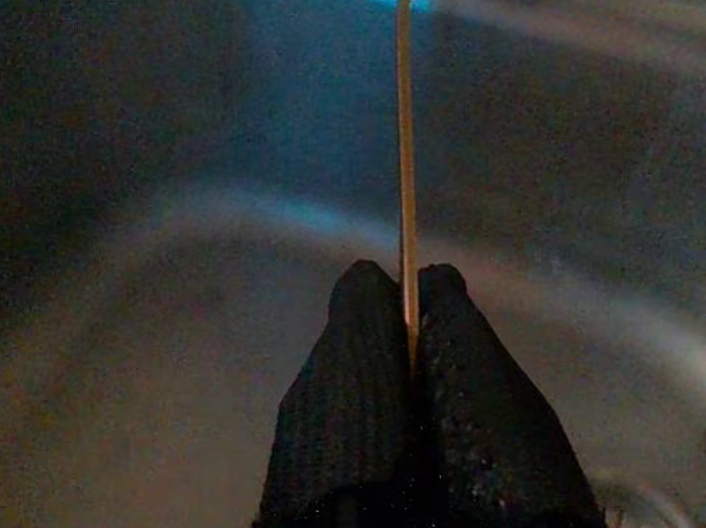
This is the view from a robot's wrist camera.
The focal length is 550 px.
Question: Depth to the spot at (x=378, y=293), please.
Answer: 81 mm

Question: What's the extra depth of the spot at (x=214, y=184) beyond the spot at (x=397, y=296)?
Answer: 251 mm

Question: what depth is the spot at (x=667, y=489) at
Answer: 289 mm

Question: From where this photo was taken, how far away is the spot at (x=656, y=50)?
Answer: 256 mm

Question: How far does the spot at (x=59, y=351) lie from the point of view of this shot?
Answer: 289 mm

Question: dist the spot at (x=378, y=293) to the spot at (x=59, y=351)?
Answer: 265 mm

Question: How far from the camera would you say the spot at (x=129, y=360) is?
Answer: 298 mm

